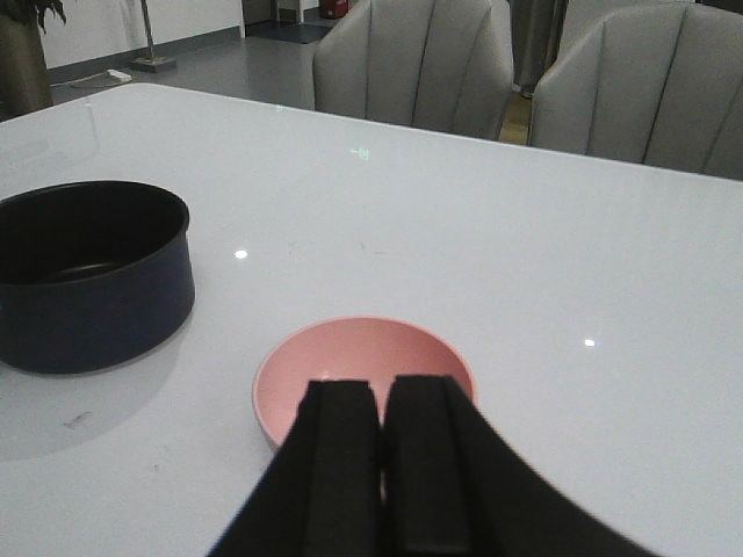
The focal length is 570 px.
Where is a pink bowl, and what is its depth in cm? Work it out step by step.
Position in the image: (369, 348)
Opposite edges: (253, 396), (451, 347)
Size in pixels = √((451 - 253)² + (396 - 347)²) = 204 px
Real size ≈ 13.3 cm
Distance from the camera = focal length · real size / size in pixels = 570 · 13.3 / 204 = 37.2 cm
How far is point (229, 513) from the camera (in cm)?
33.5
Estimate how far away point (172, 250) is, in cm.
42.7
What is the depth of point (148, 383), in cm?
42.2
